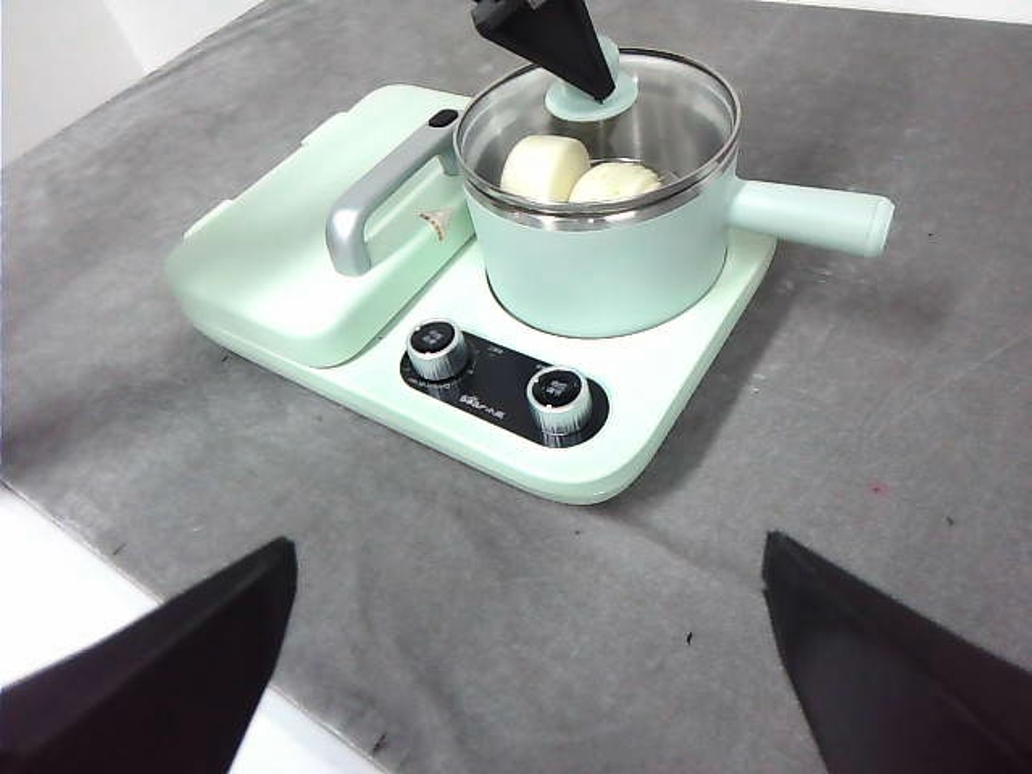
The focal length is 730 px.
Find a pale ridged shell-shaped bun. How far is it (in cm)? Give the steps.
Location: (616, 181)
Edges: (578, 182), (660, 182)
Span in the image = 660 - 578 = 82 px
Actual span ~ 4.7 cm
Depth = focal length * actual span / span in the image = 730 * 4.7 / 82 = 41.8 cm
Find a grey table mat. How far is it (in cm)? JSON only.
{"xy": [871, 453], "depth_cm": 40.8}
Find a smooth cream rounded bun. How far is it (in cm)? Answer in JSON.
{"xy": [544, 166], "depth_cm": 42.5}
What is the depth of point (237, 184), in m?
0.708
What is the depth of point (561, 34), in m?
0.365
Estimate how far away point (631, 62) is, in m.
0.437
